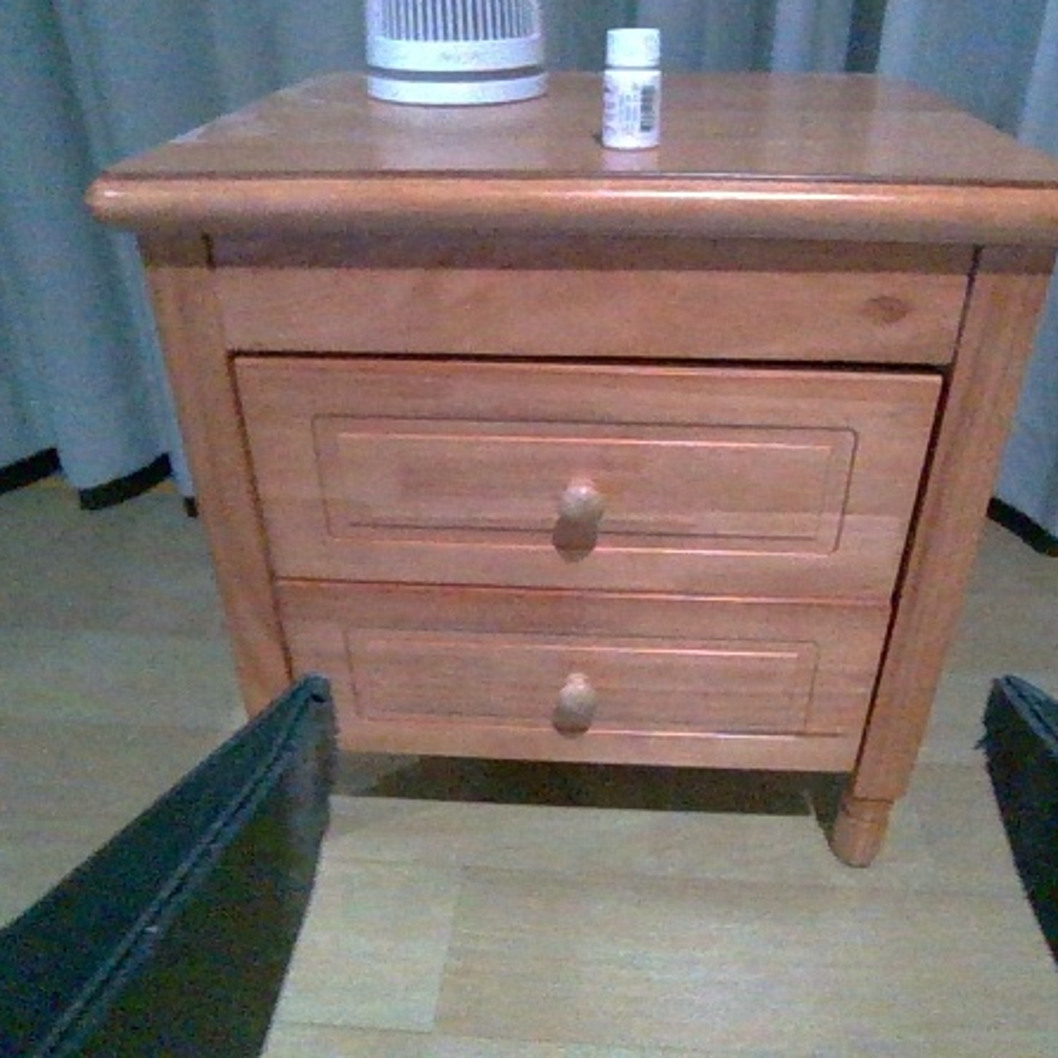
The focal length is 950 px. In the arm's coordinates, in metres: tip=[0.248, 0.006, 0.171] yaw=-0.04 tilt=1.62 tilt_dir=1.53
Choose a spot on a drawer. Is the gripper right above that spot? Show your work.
Drawer: at (499, 475)
Going straight down, the gripper lands: below the picture
Gap right in the picture ≈ -0.060 m
Gap up in the picture ≈ 0.403 m
Picture right, in the arm's axes = (cos(yaw), sin(yaw)) = (cos(-0.04), sin(-0.04)) = (0.999, -0.040)
Picture up, in the arm's axes = (-sin(yaw), cos(yaw)) = (0.040, 0.999)
Move = gap right × picture right + gap up × picture up = -0.060 × (0.999, -0.040) + 0.403 × (0.040, 0.999) = (-0.044, 0.405) m
Goal = tip + move = (0.248, 0.006) + (-0.044, 0.405) = (0.204, 0.411) m
Distance to move = √((-0.044)² + 0.405²) = 0.407 m
Lined up (within 0.02 m)? 0.407 ≥ 0.02, so no
